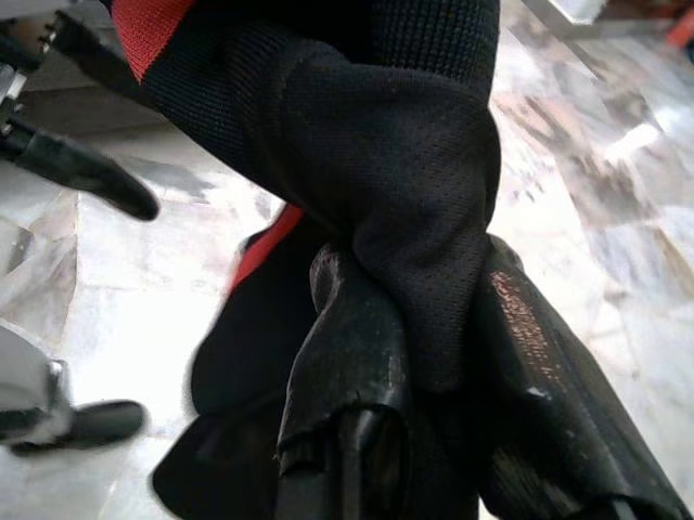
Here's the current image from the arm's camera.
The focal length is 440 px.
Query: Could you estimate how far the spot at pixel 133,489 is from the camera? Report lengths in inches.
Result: 27.5
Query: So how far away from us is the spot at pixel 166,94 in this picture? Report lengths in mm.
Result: 83
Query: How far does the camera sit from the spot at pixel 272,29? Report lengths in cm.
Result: 7.3
